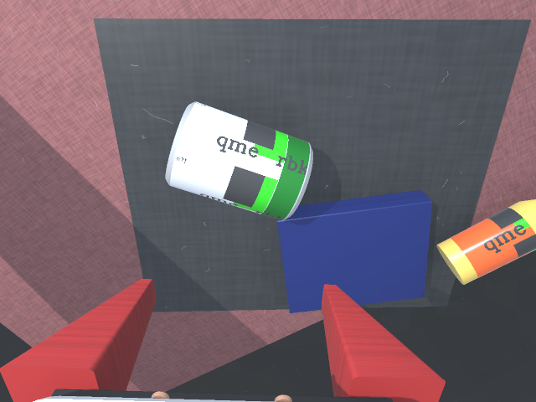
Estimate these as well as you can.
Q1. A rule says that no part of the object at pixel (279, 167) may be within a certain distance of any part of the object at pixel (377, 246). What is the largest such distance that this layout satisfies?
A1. 0.012 meters

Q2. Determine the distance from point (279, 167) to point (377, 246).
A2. 0.153 meters

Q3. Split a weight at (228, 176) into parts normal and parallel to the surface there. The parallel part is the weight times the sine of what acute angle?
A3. 0°

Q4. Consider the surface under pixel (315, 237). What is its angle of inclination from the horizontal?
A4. 0°

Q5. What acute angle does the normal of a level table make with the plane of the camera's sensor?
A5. 64°

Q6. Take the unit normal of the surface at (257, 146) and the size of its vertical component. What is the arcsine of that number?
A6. 43°

